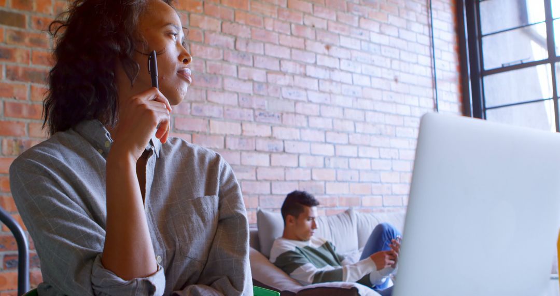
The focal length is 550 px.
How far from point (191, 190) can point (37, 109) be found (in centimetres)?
155

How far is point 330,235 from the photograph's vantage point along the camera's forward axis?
10.5ft

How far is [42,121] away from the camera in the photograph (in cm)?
251

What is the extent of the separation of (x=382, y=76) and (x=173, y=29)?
301 cm

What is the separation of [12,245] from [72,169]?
4.87 ft

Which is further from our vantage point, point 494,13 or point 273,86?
point 494,13

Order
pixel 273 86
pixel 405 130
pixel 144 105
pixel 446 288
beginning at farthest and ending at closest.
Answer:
pixel 405 130 → pixel 273 86 → pixel 144 105 → pixel 446 288

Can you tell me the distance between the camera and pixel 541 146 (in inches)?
36.1

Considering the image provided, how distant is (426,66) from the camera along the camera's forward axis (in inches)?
180

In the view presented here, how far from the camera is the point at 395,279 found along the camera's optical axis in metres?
0.82

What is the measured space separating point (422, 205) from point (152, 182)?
0.70 m

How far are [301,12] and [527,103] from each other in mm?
2272

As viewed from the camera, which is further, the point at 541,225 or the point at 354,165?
the point at 354,165

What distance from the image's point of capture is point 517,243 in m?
0.91

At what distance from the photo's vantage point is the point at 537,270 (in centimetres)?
97

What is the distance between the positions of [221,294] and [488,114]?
4310mm

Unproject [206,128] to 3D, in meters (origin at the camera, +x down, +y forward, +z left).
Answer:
(-0.11, 3.11, 0.41)

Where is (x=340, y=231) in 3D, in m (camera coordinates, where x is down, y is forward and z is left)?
(0.49, 3.27, -0.36)

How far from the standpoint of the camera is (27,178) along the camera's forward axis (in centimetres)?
111

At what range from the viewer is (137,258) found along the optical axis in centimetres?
105

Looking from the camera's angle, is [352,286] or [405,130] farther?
[405,130]

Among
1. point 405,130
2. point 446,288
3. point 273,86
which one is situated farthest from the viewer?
point 405,130

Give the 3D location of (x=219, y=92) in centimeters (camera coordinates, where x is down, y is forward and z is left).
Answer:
(-32, 319, 35)
